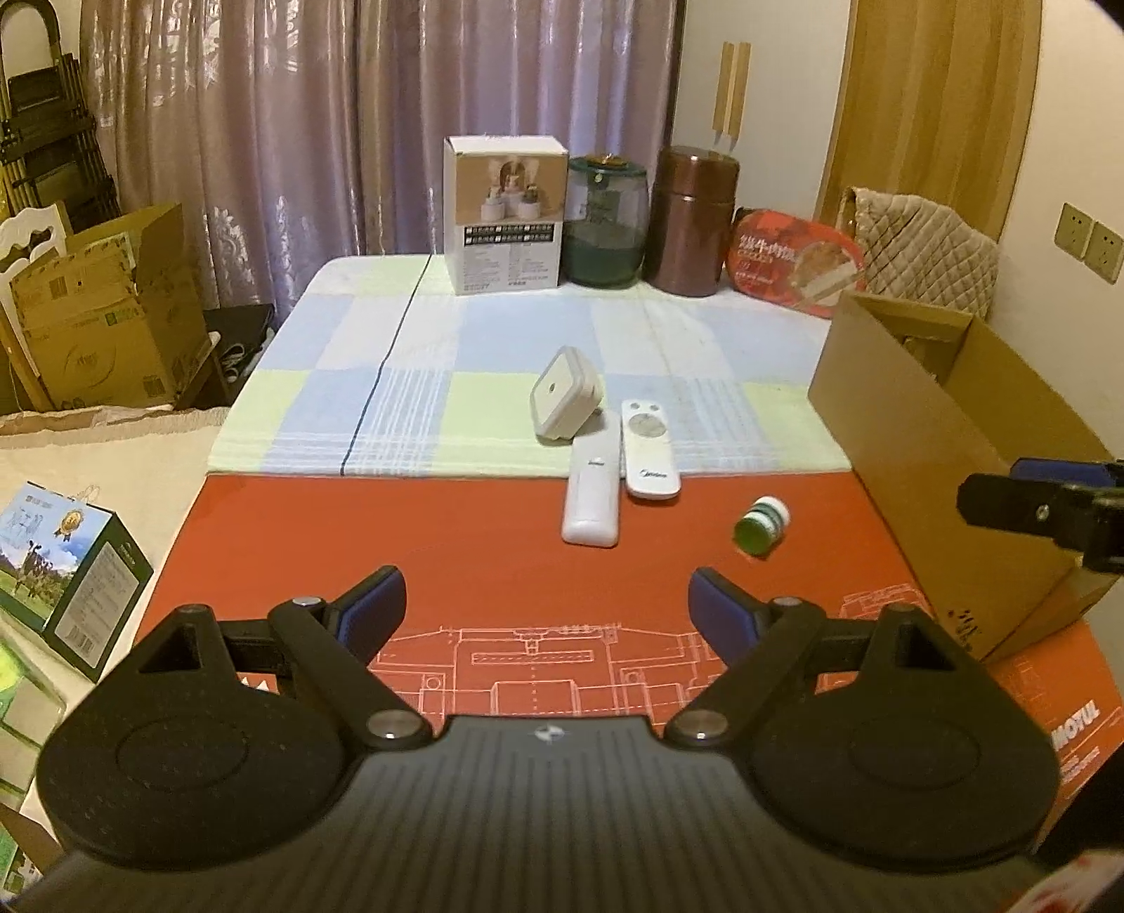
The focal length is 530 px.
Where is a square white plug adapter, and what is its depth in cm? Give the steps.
Location: (566, 395)
Edge pixels: (536, 436), (591, 363)
Apparent span = √((591 − 536)² + (436 − 363)²) = 91 px
Real span ≈ 7.3 cm
Distance from the camera = focal length × real span ÷ apparent span = 530 × 7.3 ÷ 91 = 42.5 cm
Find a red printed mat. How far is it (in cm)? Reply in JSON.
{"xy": [422, 547], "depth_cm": 34.8}
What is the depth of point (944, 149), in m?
0.613
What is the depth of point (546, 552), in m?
0.353
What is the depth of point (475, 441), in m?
0.431
